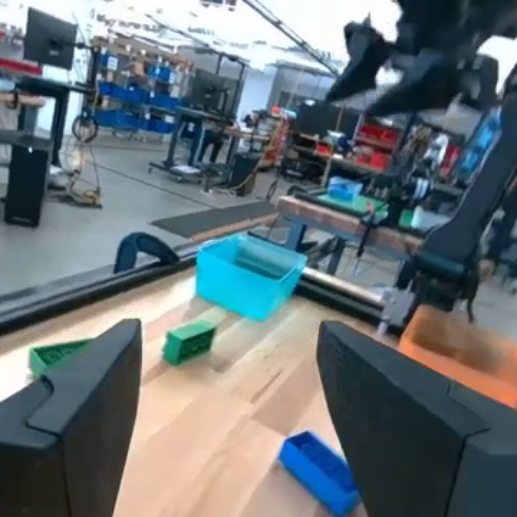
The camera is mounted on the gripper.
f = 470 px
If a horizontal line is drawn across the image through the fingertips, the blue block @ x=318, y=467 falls below it.
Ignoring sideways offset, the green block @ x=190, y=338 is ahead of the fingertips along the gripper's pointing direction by 0.344 metres.
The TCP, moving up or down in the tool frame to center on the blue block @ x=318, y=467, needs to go 0.211 metres down.
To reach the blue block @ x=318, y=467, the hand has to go right.
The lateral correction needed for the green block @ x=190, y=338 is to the left.
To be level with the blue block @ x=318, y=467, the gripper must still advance 0.182 metres.
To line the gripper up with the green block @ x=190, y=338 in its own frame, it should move 0.017 metres left and 0.190 metres down.
